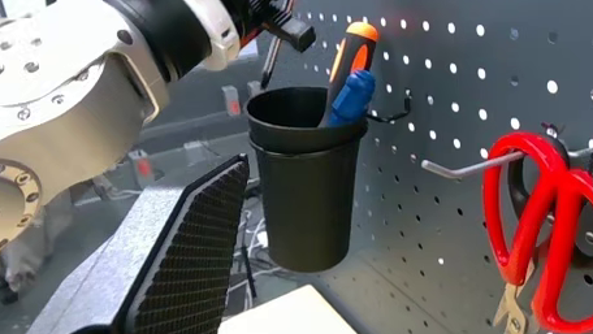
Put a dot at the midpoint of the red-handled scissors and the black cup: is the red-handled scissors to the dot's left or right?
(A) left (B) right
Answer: (B)
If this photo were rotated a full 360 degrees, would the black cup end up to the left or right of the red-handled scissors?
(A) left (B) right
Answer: (A)
